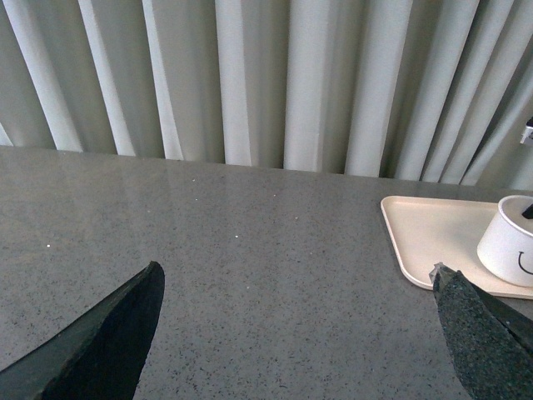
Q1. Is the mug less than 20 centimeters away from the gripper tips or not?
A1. No

